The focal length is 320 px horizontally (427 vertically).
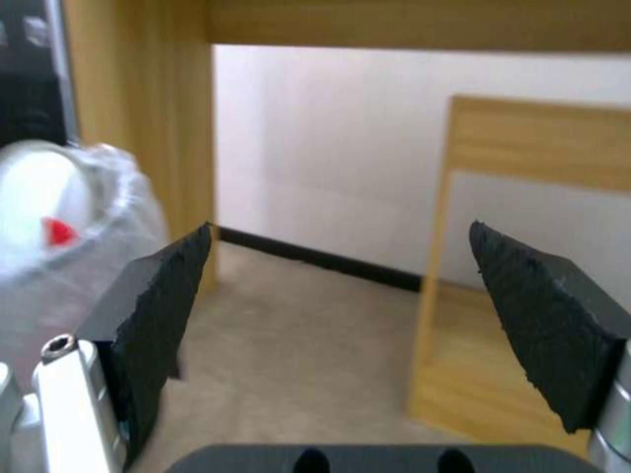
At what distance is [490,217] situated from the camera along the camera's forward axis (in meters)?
1.03

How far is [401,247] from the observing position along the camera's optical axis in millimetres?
1174

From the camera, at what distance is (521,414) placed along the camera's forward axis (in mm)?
643

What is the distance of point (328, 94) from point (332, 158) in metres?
0.17

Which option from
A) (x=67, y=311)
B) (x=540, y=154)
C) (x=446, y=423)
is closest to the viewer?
(x=67, y=311)

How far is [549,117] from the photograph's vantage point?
1.560 ft

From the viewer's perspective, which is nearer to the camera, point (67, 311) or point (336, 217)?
point (67, 311)

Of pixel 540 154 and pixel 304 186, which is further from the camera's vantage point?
pixel 304 186

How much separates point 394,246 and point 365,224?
122 mm

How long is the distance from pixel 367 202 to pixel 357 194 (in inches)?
1.67

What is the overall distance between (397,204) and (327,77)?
41.8 centimetres

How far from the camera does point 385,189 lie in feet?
3.75

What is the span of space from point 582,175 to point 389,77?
2.214ft

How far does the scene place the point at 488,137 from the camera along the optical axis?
516mm

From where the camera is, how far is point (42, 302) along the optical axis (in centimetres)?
27.4

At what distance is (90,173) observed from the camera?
37.8 cm

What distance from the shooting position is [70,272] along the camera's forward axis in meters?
0.29

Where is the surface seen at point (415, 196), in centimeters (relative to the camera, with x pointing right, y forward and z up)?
(34.5, 111.0, 10.3)

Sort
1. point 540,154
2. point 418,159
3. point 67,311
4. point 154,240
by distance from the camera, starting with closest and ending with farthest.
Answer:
point 67,311 < point 154,240 < point 540,154 < point 418,159

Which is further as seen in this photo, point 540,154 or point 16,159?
point 540,154

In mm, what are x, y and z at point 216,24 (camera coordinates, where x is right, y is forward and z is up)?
(-267, 846, 424)

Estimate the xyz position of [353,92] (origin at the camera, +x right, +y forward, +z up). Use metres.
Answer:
(0.129, 1.099, 0.373)

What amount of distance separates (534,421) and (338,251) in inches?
30.11
